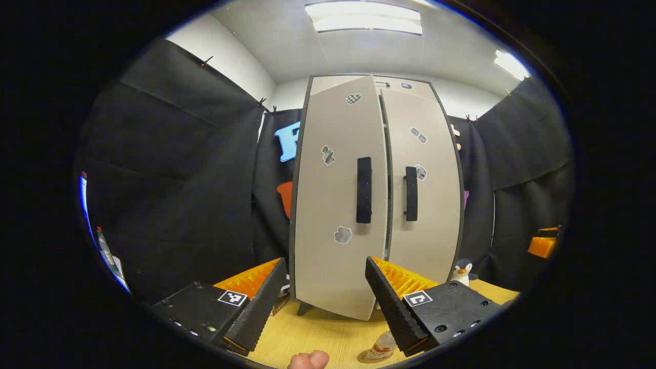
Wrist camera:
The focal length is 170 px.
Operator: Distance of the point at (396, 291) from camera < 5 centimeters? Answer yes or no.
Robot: No
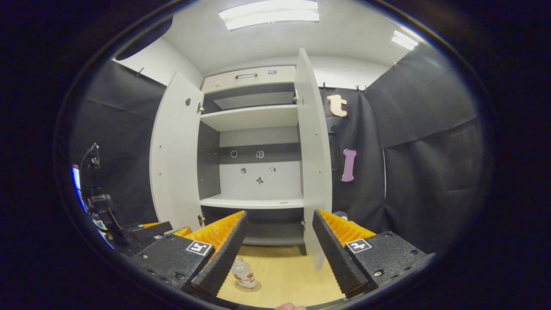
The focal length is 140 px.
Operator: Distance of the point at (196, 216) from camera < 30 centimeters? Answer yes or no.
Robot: No
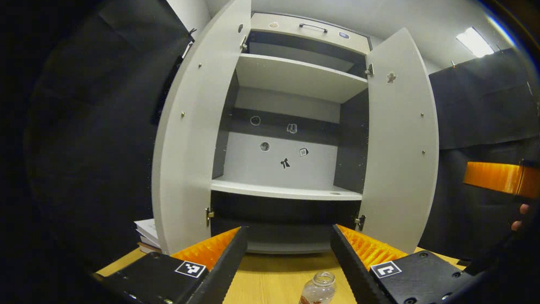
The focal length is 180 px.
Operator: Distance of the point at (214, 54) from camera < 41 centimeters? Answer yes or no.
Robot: Yes
